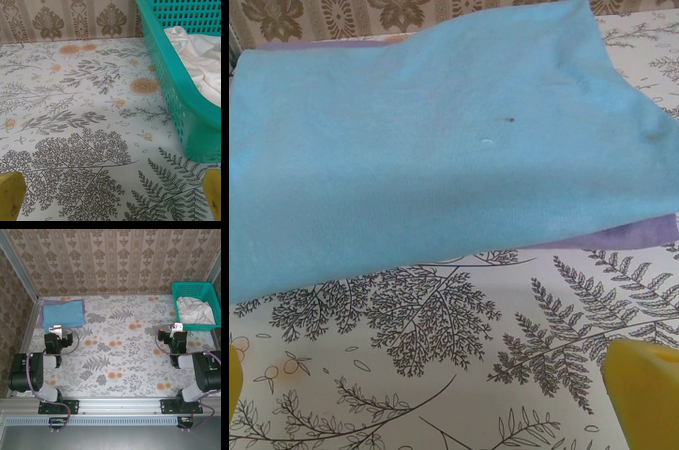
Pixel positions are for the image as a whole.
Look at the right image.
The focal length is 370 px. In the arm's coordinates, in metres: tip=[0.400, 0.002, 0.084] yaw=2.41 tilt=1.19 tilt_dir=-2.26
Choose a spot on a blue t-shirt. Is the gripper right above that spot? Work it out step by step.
Blue t-shirt: pixel (429, 140)
Spot straight below the gripper: (439, 426)
Gap right in the image ≈ 0.004 m
Gap up in the image ≈ 0.122 m
Image right, in the arm's axes = (cos(yaw), sin(yaw)) = (cos(2.41), sin(2.41)) = (-0.744, 0.668)
Image up, in the arm's axes = (-sin(yaw), cos(yaw)) = (-0.668, -0.744)
Move = gap right × image right + gap up × image up = 0.004 × (-0.744, 0.668) + 0.122 × (-0.668, -0.744) = (-0.084, -0.088) m
New position = tip + move = (0.400, 0.002) + (-0.084, -0.088) = (0.316, -0.086) m
Distance to move = √((-0.084)² + (-0.088)²) = 0.122 m
Lined up (within 0.02 m)? 0.122 ≥ 0.02, so no
